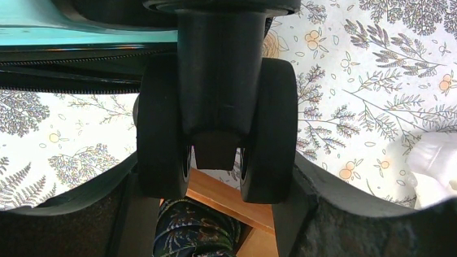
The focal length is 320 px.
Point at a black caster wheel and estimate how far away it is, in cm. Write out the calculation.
Position in the image: (267, 154)
Opposite edges: (261, 203), (280, 60)
Apparent size = √((280 − 261)² + (203 − 60)²) = 144 px
Real size ≈ 4.9 cm
Distance = focal length × real size ÷ apparent size = 320 × 4.9 ÷ 144 = 10.9 cm
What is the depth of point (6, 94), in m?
0.291
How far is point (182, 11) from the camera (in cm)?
8.4
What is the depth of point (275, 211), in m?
0.127
